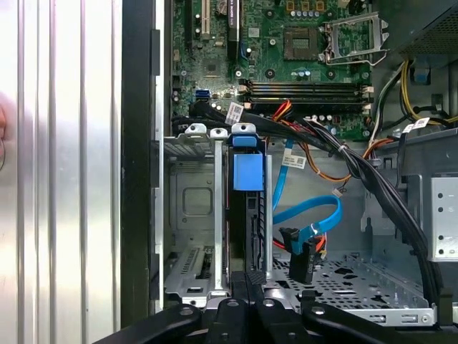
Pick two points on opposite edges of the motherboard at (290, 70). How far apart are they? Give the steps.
Actual size ≈ 24.2 cm
Endpoints: (172, 70), (370, 70)
Apparent size = 370 - 172 = 198 px
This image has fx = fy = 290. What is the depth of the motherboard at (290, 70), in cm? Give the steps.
Distance from the camera = focal length * actual size / apparent size = 290 * 24.2 / 198 = 35.4 cm
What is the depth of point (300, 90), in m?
0.336
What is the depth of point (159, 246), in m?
0.192
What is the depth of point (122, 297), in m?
0.184
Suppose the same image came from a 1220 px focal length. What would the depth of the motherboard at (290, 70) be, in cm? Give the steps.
Distance from the camera = focal length * actual size / apparent size = 1220 * 24.2 / 198 = 149.1 cm
